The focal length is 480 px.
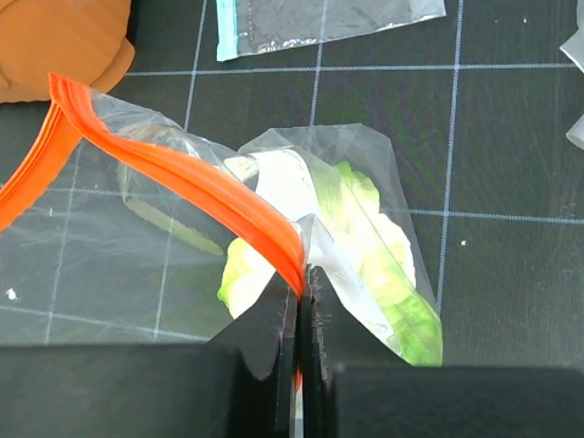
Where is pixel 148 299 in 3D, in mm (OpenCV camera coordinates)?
(-115, 64, 386)

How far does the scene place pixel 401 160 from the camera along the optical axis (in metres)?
0.342

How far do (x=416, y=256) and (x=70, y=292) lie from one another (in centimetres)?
28.8

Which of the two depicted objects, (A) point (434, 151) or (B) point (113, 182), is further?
(B) point (113, 182)

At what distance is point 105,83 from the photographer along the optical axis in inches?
16.37

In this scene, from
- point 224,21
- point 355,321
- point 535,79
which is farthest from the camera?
point 224,21

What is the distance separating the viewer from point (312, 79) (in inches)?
14.66

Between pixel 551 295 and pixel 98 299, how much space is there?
0.343 metres

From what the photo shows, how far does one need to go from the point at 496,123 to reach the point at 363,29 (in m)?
0.124

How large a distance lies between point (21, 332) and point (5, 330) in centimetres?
1.8

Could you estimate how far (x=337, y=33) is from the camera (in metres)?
0.371

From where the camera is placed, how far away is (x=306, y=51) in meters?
0.377

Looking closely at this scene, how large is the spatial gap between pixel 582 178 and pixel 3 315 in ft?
1.558

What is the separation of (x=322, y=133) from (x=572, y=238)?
186 millimetres

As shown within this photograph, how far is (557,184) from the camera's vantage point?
30.8 centimetres

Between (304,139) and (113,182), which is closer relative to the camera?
(304,139)

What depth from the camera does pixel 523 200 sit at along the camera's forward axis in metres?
0.313

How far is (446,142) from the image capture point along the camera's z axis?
13.16 inches

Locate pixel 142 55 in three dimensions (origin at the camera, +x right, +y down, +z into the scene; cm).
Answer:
(-13.2, -14.4, 42.5)

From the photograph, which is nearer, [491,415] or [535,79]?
[491,415]

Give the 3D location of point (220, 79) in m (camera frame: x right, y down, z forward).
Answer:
(-0.059, -0.115, 0.397)

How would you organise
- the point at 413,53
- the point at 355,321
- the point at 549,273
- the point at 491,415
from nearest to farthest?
the point at 491,415 → the point at 355,321 → the point at 549,273 → the point at 413,53

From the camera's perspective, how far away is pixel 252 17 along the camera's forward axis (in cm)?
39.3
